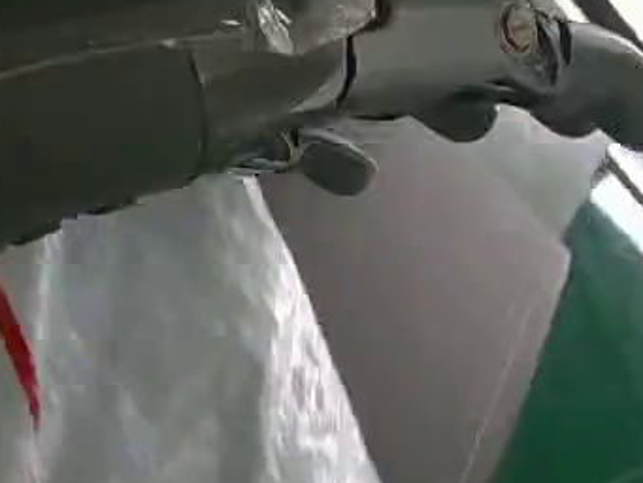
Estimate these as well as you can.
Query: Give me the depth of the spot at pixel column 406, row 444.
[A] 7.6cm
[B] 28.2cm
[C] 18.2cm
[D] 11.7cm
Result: [B] 28.2cm
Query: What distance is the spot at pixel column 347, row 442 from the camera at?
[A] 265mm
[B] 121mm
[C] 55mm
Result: [A] 265mm
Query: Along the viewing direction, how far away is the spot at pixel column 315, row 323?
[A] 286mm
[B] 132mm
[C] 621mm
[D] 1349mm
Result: [A] 286mm
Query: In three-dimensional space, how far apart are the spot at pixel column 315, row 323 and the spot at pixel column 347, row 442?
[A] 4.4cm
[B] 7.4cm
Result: [A] 4.4cm
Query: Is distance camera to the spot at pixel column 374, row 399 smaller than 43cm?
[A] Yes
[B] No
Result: [A] Yes
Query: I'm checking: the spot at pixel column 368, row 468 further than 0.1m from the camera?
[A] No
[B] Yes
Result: [B] Yes
